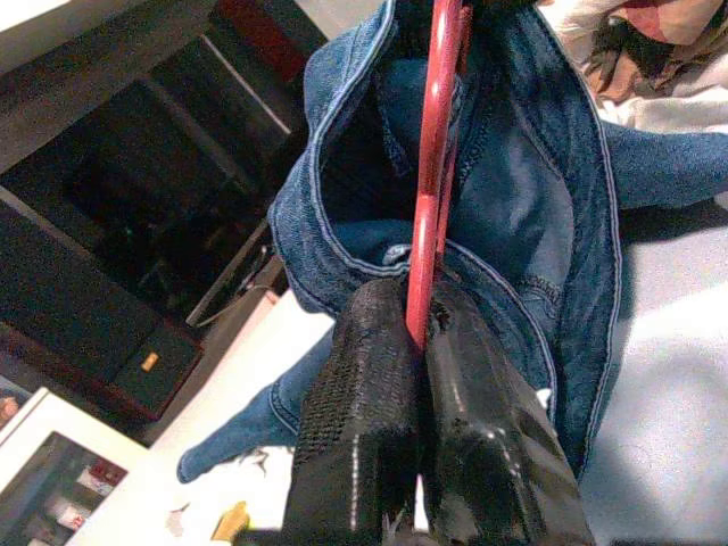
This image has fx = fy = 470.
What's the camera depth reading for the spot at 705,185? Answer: 22.6 cm
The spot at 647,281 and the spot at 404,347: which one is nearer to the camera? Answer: the spot at 404,347
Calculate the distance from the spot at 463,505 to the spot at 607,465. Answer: 18.0 cm
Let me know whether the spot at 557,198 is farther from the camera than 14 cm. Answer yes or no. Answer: yes
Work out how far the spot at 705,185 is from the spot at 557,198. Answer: 7.8 cm
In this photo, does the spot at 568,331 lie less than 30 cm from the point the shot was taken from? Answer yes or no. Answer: yes
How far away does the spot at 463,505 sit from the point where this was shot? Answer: 6.0 cm
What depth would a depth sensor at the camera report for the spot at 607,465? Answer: 20.4 cm
